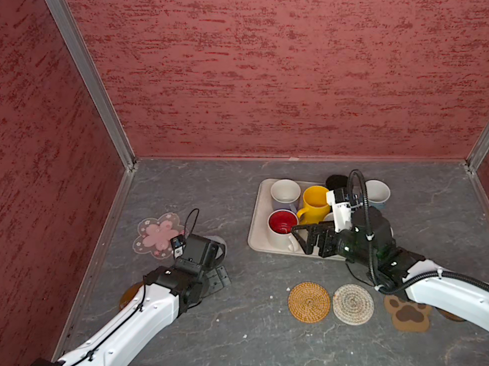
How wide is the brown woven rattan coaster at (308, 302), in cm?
10.2
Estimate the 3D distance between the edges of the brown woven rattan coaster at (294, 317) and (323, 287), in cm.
10.6
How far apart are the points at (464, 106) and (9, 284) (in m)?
1.254
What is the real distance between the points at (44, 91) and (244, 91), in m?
0.497
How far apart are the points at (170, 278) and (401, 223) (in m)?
0.718
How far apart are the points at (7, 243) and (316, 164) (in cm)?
85.9
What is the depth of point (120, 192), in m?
1.213
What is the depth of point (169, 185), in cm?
118.2
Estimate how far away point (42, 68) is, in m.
0.839
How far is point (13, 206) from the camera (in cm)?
74.8
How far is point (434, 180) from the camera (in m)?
1.186
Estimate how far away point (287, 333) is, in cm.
87.4
